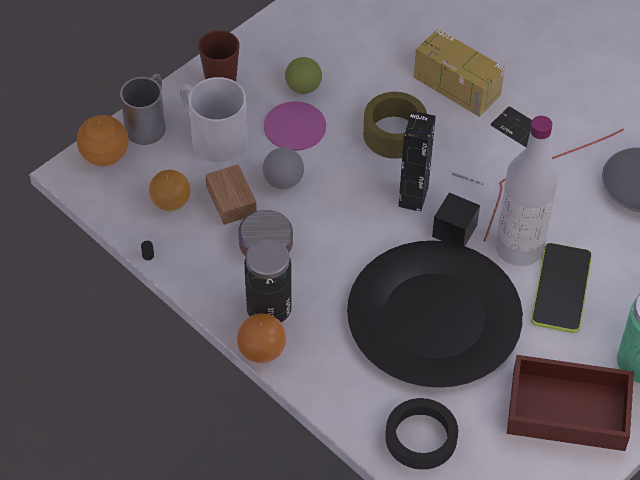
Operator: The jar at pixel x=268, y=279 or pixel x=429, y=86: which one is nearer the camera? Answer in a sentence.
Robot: Comparing the jar at pixel x=268, y=279 with pixel x=429, y=86, the nearer to the camera is the jar at pixel x=268, y=279.
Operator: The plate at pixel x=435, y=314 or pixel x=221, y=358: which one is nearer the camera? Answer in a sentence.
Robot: Comparing the plate at pixel x=435, y=314 with pixel x=221, y=358, the nearer to the camera is the plate at pixel x=435, y=314.
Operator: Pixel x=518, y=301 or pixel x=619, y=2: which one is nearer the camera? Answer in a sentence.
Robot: Comparing pixel x=518, y=301 with pixel x=619, y=2, the nearer to the camera is pixel x=518, y=301.
